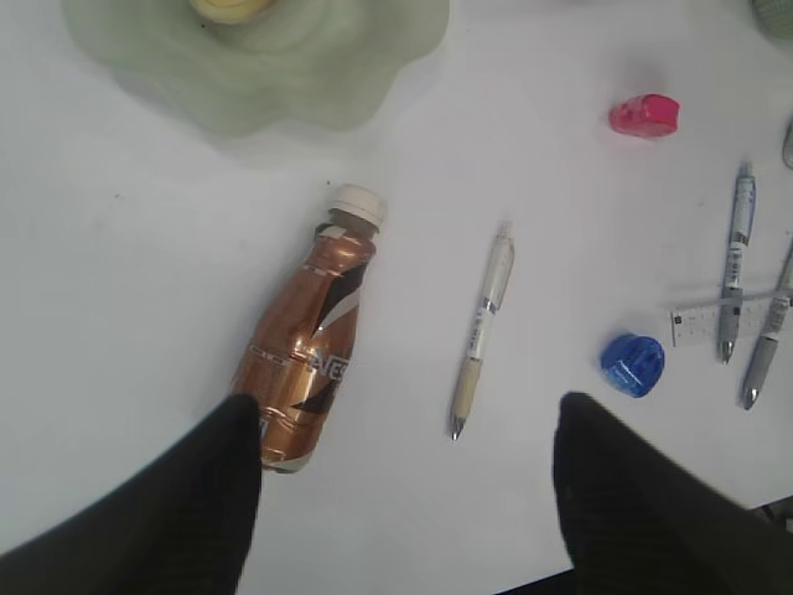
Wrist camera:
- Relative to the gripper, how far over to the left or right is the bottle at <295, 360>?
- Left by 5.8 cm
- Along the approach direction, how far must the gripper still advance to reach the bottle at <295, 360>?
- 18.7 cm
